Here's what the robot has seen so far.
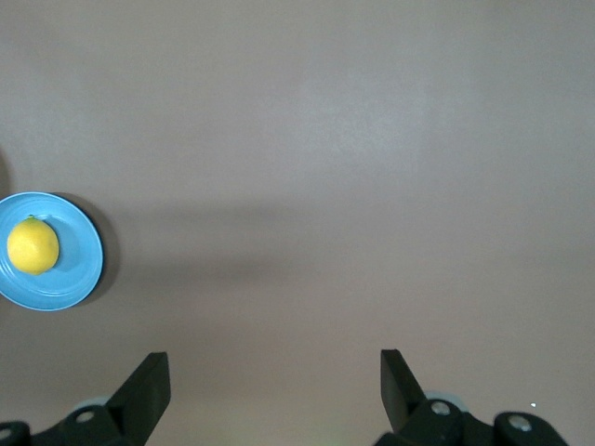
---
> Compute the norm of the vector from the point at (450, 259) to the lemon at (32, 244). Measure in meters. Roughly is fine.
0.66 metres.
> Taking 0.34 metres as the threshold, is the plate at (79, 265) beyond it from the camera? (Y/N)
Y.
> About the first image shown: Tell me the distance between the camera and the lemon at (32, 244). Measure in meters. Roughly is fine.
0.53 metres.
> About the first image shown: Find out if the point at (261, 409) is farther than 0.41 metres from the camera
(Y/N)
Y.
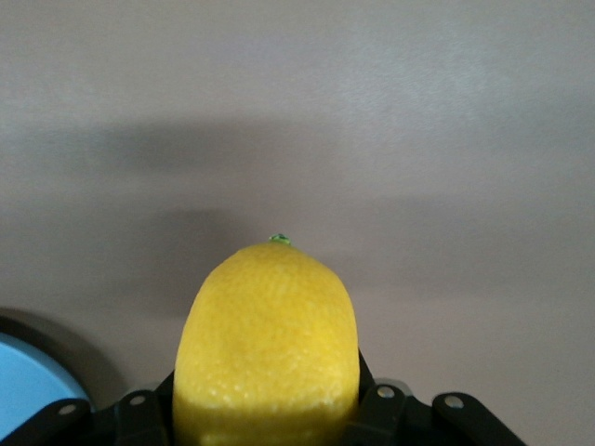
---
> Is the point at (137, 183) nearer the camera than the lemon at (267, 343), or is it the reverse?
The lemon at (267, 343).
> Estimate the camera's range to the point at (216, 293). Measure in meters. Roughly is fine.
0.10 metres.
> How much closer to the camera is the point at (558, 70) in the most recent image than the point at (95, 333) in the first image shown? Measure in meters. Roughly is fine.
0.40 metres.
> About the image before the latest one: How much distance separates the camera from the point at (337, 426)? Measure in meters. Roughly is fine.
0.65 metres.
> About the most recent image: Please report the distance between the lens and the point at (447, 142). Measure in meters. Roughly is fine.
0.23 metres.
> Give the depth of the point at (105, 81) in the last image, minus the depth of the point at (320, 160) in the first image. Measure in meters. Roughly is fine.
-0.36 metres.
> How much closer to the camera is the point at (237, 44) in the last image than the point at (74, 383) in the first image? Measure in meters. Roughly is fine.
0.43 metres.
